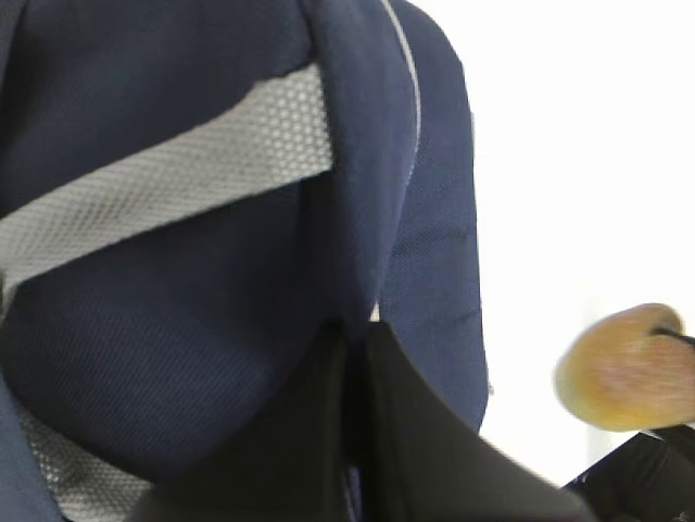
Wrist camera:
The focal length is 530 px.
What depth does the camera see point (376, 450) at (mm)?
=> 76 millimetres
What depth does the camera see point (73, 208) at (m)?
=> 0.113 metres
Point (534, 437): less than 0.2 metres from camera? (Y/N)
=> N
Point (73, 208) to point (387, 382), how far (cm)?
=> 7.5 centimetres
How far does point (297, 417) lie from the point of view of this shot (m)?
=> 0.078 metres
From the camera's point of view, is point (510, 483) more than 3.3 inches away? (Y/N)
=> N
